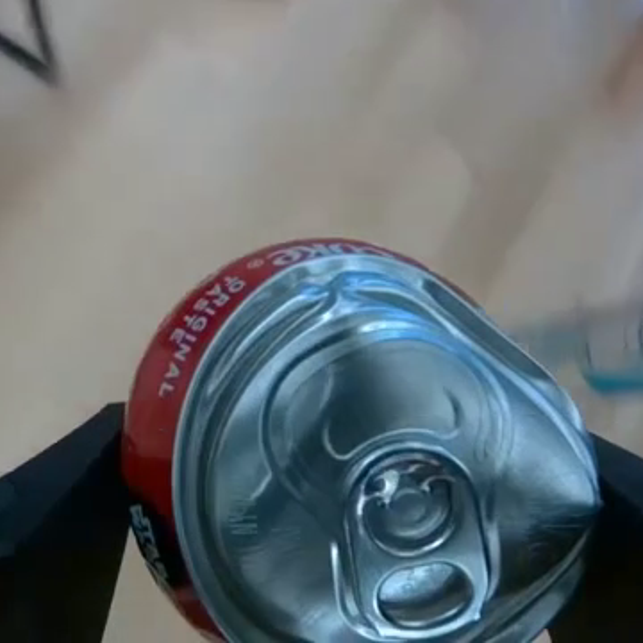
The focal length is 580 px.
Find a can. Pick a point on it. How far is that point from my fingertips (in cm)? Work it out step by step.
Where the fingertips would meet: at (301, 428), depth: about 11.0 cm
Can: at (359, 465), depth: about 7.0 cm
Ahead = object depth - fingertip depth = 7.0 - 11.0 = -4.0 cm
Right of the fingertips: about 0.3 cm
Down from the fingertips: about -0.2 cm
Distance = sqrt(ahead^2 + right^2 + down^2) = sqrt((-4.0)^2 + 0.3^2 + (-0.2)^2) = 4.0 cm
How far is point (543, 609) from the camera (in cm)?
7.4
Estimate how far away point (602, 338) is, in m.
0.308
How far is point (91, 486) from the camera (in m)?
0.075
